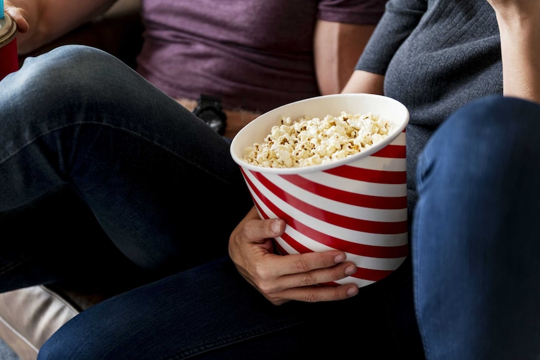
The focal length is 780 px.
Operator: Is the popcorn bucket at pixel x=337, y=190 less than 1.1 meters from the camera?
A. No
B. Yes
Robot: B
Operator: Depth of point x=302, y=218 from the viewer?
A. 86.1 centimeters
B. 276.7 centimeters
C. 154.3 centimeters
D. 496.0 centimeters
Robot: A
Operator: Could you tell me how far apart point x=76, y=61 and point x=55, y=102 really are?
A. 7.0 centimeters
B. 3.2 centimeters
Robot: A
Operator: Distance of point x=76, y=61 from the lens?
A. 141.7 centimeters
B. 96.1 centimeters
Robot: B
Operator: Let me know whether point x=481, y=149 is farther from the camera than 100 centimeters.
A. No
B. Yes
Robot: A
